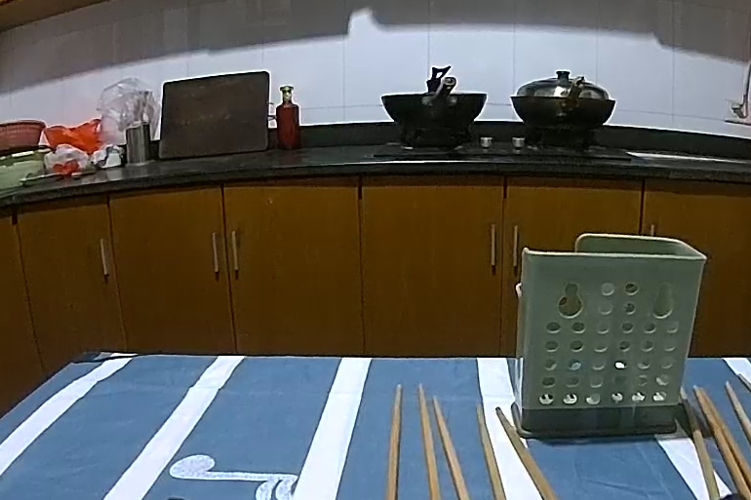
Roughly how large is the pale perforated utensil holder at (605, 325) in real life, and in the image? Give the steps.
Actual size: about 15.4 cm
Opposite edges: (602, 434), (615, 235)
Size in pixels = sqrt((615 - 602)^2 + (434 - 235)^2) = 199 px
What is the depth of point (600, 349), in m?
0.426
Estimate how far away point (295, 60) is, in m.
1.898
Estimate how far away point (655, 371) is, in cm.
43.5
